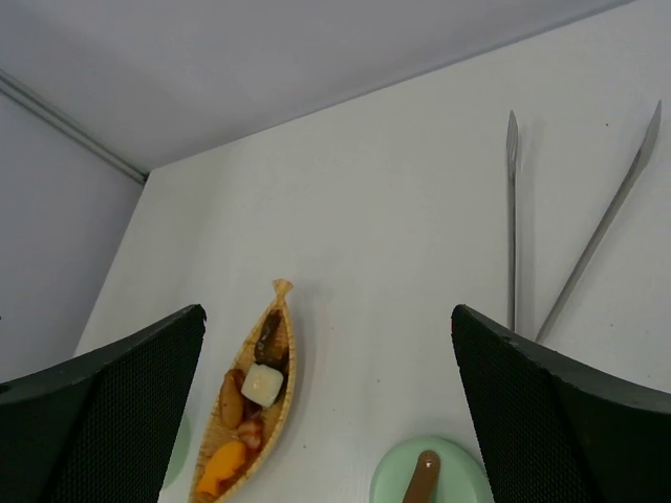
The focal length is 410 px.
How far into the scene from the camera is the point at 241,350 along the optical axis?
503 millimetres

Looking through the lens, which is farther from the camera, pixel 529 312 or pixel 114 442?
pixel 529 312

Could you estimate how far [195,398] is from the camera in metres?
0.552

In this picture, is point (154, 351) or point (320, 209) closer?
point (154, 351)

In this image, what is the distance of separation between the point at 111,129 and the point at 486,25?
0.749 metres

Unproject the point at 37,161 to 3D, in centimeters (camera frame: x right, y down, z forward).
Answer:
(-59.6, -18.7, 81.2)

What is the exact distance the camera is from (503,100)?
504 millimetres

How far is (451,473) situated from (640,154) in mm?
342

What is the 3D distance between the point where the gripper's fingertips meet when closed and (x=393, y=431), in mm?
295

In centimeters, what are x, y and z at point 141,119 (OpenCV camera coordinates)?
(-38.9, -27.1, 81.6)

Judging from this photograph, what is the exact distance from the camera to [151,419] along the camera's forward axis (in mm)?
106

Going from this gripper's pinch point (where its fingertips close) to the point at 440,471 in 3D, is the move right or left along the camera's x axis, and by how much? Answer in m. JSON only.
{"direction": "right", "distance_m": 0.091}

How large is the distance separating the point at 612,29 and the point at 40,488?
2.035 ft

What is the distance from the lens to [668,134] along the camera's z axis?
1.262 ft

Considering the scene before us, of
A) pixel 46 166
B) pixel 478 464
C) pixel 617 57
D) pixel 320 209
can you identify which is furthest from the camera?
pixel 46 166

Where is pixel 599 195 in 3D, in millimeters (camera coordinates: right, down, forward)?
(255, -58, 393)

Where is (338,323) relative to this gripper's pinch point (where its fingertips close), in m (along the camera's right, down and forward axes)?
(0.007, 0.060, 0.336)

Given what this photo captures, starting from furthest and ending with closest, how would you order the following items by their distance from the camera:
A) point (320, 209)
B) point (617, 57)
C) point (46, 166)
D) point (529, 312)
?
point (46, 166) → point (320, 209) → point (617, 57) → point (529, 312)

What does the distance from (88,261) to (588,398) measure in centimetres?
99.0

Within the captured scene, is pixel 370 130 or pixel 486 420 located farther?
pixel 370 130

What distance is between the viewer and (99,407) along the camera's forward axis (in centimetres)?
8.2

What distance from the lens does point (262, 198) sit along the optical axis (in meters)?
0.670

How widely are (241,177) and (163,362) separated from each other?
0.655 meters

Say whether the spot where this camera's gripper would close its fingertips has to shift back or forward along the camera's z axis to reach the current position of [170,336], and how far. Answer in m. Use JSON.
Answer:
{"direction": "back", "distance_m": 0.031}

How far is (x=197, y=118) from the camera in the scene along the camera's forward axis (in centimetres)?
78.4

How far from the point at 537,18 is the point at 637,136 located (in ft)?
0.725

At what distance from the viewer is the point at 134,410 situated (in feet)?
0.318
